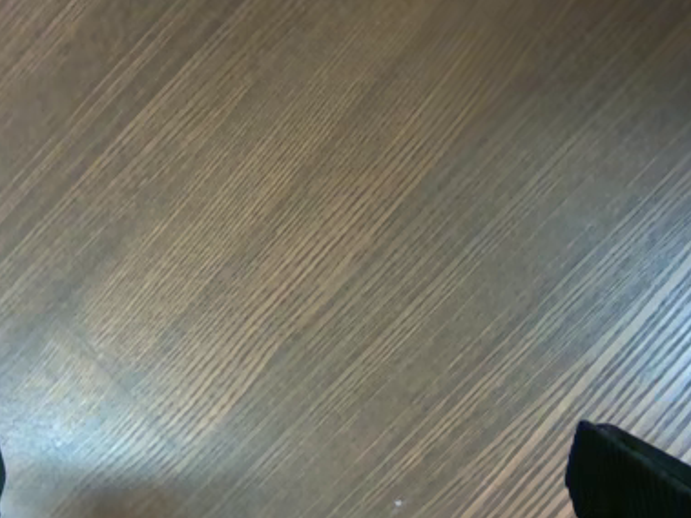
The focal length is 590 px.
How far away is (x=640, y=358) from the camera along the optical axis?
0.990ft

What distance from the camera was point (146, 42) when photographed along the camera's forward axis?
0.306 m

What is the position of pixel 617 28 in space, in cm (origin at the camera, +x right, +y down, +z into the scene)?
(13.7, -11.7, 30.5)

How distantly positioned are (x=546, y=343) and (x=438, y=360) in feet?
0.175

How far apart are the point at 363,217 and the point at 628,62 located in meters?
0.155

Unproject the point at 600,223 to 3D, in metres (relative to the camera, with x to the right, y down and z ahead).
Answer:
(0.126, -0.018, 0.303)

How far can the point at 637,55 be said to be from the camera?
305 mm

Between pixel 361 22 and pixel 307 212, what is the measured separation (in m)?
0.104

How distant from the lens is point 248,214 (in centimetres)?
30.4

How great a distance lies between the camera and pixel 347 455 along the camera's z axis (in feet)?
0.988

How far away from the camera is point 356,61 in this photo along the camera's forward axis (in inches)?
12.01

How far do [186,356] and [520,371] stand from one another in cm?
16.8

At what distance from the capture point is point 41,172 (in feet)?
0.999

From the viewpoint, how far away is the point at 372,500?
0.987 feet

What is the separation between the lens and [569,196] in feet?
0.995

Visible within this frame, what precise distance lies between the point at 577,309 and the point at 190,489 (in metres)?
0.214

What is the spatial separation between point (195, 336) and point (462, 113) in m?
0.178

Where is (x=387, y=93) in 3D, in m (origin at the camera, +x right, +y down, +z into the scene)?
(0.021, -0.085, 0.305)
